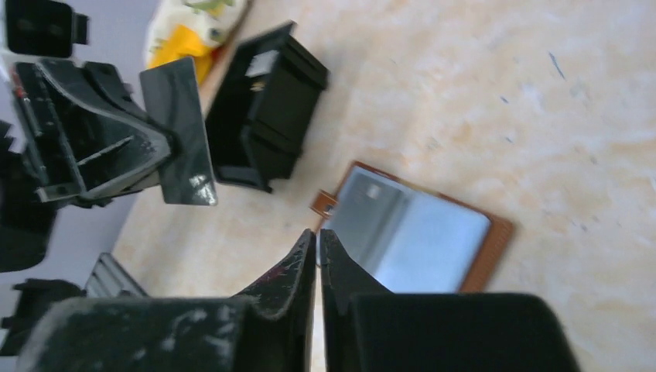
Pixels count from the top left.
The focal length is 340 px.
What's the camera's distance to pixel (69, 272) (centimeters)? Around 68.5cm.
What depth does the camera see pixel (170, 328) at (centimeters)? Close to 3.1cm.
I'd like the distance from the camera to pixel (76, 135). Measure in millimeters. Roughly 229mm from the viewpoint.
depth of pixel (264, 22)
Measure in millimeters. Close to 605mm.
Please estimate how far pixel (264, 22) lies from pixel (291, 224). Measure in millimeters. They're about 427mm apart.
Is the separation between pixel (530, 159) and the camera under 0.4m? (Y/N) Y.
